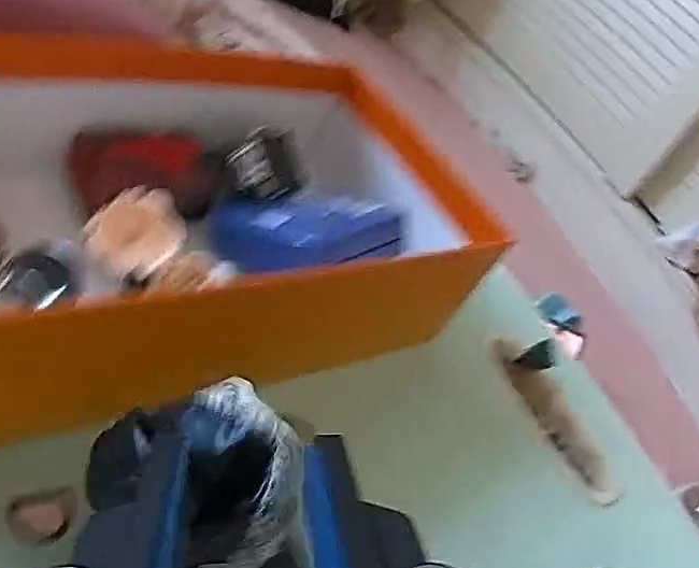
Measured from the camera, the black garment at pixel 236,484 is 4.6 in away.
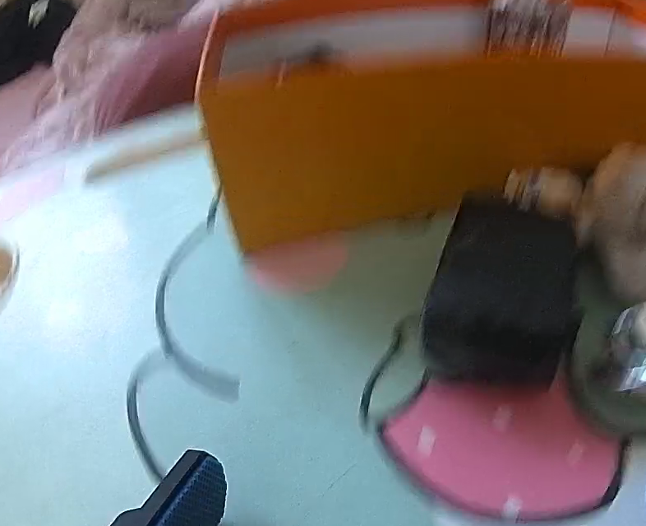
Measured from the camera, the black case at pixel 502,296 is 5.4 in away.
